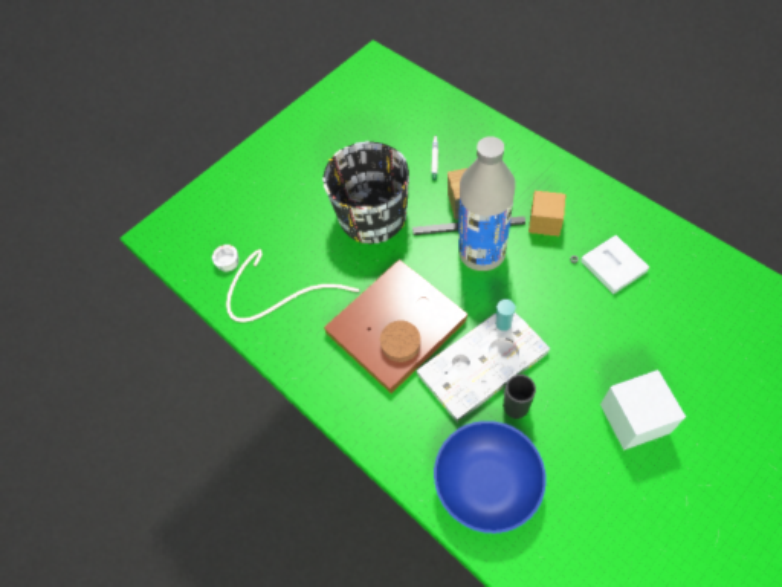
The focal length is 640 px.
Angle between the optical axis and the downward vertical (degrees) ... 30
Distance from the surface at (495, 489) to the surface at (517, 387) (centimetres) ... 12.1
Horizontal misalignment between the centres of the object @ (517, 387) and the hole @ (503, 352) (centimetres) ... 6.7
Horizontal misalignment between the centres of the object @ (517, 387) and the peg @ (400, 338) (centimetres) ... 16.1
